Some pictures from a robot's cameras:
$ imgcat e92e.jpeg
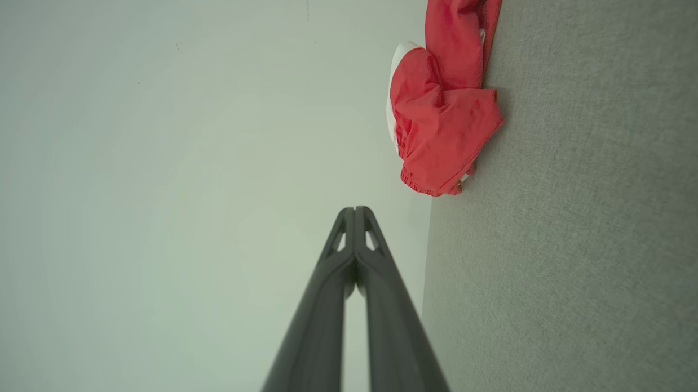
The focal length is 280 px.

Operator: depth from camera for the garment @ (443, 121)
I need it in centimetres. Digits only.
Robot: 23.5
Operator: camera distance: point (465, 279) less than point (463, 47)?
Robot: No.
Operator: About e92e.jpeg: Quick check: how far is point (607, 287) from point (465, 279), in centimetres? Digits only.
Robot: 15.6
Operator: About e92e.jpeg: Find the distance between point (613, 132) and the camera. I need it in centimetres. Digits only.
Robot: 12.8
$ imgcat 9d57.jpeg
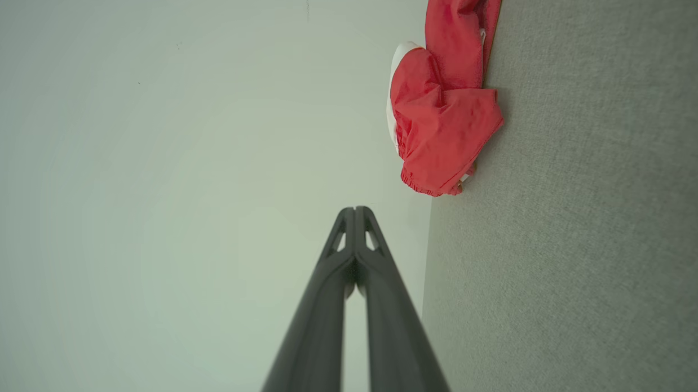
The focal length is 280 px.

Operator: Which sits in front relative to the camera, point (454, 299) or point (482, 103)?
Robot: point (482, 103)
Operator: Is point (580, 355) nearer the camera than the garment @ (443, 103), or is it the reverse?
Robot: point (580, 355)
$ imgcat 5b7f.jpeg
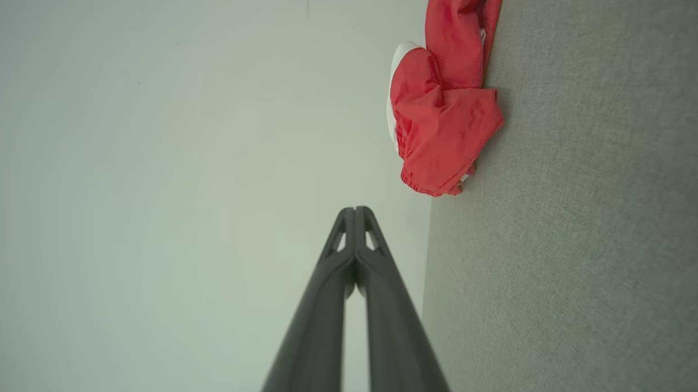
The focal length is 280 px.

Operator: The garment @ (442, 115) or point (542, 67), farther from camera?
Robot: garment @ (442, 115)
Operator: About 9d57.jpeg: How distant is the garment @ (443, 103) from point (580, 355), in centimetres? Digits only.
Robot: 19.9
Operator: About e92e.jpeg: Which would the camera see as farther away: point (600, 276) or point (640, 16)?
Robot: point (600, 276)
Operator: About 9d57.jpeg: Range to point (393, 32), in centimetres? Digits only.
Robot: 48.8
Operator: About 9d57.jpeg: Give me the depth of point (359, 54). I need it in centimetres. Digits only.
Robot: 50.2
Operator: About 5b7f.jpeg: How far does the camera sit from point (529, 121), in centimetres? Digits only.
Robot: 17.8
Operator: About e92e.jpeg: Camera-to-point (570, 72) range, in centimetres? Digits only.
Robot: 14.6
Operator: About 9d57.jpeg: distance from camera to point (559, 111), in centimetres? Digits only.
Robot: 15.6
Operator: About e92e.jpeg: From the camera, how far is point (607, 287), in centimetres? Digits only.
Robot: 14.2
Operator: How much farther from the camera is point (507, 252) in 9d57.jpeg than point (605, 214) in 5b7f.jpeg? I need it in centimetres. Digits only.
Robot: 7.7
